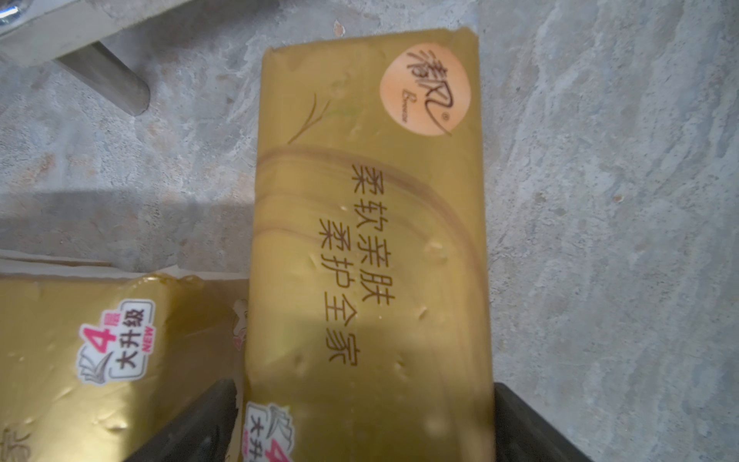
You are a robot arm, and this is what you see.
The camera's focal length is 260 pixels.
- What's the camera depth reading for the point at (x=599, y=98)?
- 16.2 centimeters from the camera.
- farther from camera: the point at (x=420, y=434) or the point at (x=69, y=207)?
- The point at (x=69, y=207), by depth.
- Which one is more distant from the lens: the point at (x=59, y=39) or the point at (x=313, y=431)?
- the point at (x=59, y=39)
- What's the distance to the point at (x=383, y=360) from the camera position?
- 7.4 centimeters or so.
